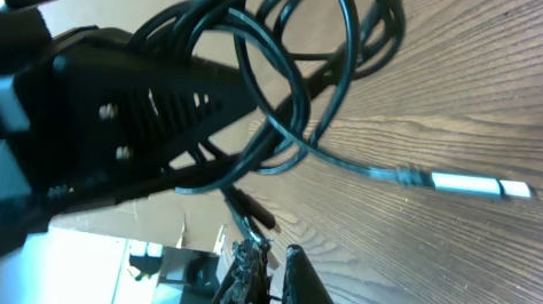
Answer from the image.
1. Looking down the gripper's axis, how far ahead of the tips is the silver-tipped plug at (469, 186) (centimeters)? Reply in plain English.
Measured along the approach axis, the fingertips are short of the silver-tipped plug at (469, 186) by 17.3 cm.
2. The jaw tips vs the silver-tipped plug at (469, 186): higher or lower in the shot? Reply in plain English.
In the shot, the jaw tips appear lower than the silver-tipped plug at (469, 186).
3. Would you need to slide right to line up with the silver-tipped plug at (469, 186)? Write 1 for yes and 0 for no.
1
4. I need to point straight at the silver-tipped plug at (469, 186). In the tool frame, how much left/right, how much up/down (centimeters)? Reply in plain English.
In the gripper's own frame, pointing the fingers straight at the silver-tipped plug at (469, 186) calls for a shift of 14.5 cm to the right and 9.3 cm down.
